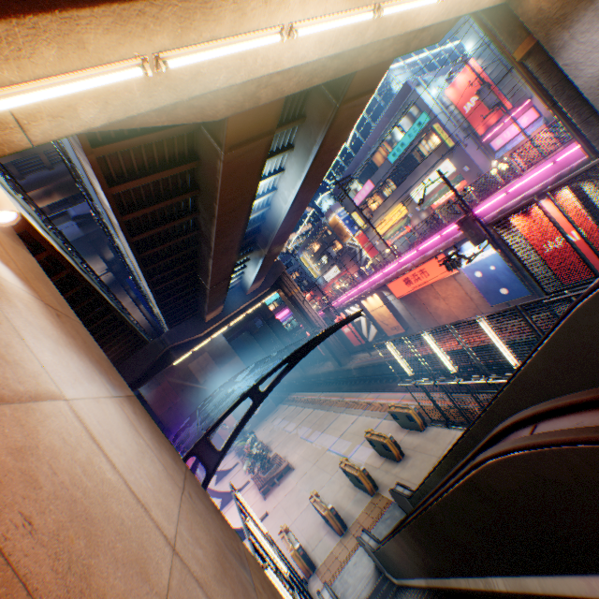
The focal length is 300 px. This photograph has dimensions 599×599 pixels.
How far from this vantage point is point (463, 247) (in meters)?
18.2

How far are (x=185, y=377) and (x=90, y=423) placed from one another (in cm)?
4045

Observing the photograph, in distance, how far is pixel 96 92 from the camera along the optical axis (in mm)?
4008

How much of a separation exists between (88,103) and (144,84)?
82cm

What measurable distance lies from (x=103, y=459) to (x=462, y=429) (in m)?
14.6

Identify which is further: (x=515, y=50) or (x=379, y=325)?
(x=379, y=325)

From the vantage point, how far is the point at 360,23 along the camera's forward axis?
625cm

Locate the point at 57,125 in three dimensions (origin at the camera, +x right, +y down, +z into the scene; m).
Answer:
(-3.27, -2.35, 4.05)

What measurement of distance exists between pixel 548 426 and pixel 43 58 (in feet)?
19.0

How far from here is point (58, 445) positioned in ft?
6.16

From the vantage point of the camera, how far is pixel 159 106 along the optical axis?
15.8 ft

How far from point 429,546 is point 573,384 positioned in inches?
121

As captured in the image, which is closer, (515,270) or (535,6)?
(535,6)

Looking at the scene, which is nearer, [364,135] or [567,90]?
[567,90]

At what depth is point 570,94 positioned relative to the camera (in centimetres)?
1031

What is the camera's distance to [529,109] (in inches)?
907

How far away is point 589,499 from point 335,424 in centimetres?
2293

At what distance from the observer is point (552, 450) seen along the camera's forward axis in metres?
1.63

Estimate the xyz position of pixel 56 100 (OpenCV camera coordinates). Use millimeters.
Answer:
(-3068, -2512, 3783)

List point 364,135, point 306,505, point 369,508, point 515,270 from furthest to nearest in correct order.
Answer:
point 364,135, point 515,270, point 306,505, point 369,508

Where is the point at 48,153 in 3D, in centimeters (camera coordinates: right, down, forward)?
(-2005, -1161, 2389)

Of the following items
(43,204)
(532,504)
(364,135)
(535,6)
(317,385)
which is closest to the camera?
(532,504)

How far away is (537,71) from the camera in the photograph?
418 inches
